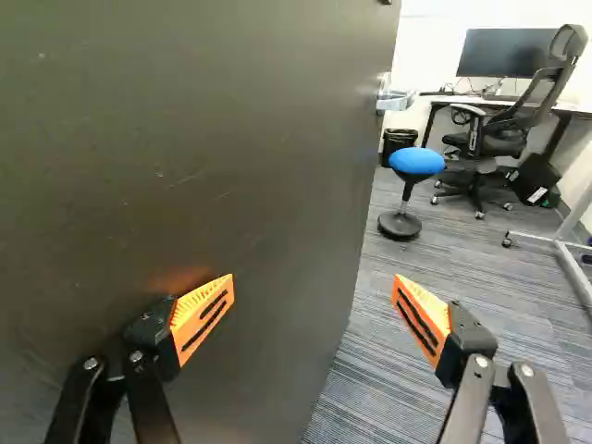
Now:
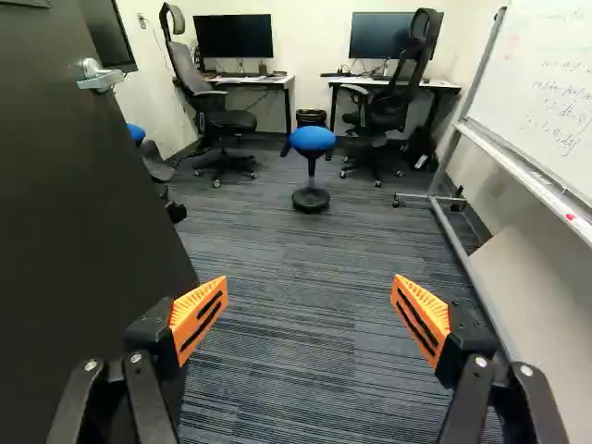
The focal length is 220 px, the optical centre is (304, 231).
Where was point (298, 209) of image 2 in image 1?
[383, 234]
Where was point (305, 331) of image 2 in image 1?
[397, 384]
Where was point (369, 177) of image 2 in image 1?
[468, 206]
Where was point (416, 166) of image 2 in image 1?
[530, 199]
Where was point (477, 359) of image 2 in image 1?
on the gripper
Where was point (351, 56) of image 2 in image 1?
[458, 75]
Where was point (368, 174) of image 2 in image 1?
[467, 203]
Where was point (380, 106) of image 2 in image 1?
[496, 129]
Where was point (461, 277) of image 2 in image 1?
out of view
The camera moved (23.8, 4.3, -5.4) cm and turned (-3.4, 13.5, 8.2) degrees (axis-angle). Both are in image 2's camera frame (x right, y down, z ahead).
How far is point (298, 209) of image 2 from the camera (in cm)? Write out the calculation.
Match in image 1: (383, 234)
Lens distortion: small
Without the rotation = (383, 234) rotated by (3.4, -13.5, -8.2) degrees = (327, 214)
Shift in x = 327 - 298 = 29 px
Pixels from centre = 327 - 304 = 23 px
Depth = (focal length * move right - pixels from centre * move ahead) / shift = (220 * 23.8 - 23 * (-5.4)) / 29 = (5236 - (-124.2)) / 29 = 5360.2 / 29 = 184.8 cm
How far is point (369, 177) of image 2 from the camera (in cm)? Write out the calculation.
Match in image 1: (468, 206)
Lens distortion: small
Without the rotation = (468, 206) rotated by (3.4, -13.5, -8.2) degrees = (394, 180)
Shift in x = 394 - 369 = 25 px
Pixels from centre = 394 - 304 = 90 px
Depth = (focal length * move right - pixels from centre * move ahead) / shift = (220 * 23.8 - 90 * (-5.4)) / 25 = (5236 - (-486)) / 25 = 5722 / 25 = 228.9 cm
